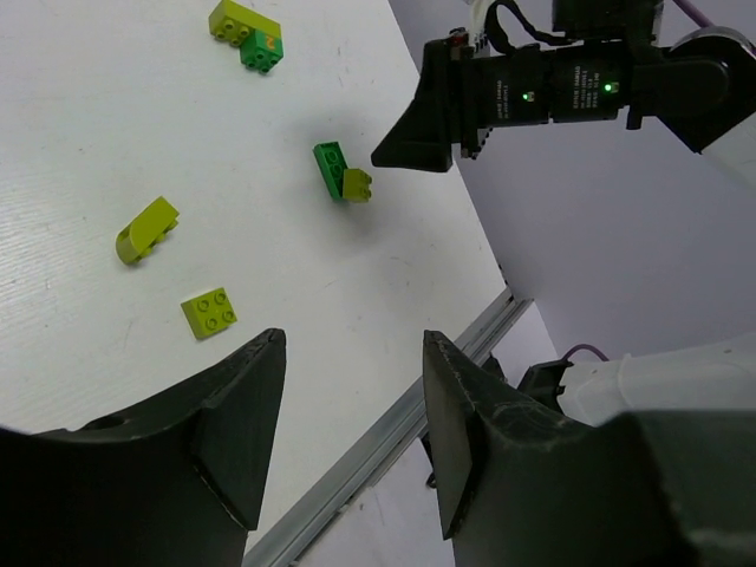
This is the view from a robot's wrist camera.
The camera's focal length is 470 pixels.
Q1. What sign is the yellow-green lego seen at 148,229's horizontal offset from centre if leftward counts as positive, positive or negative?
A1. Positive.

Q2. Suppose one were moved onto the camera's line of sight to the other, both keeping their distances. Which of the green lego seen at 328,156 or the yellow-green lego seen at 148,229 would do the blocking?
A2. The yellow-green lego.

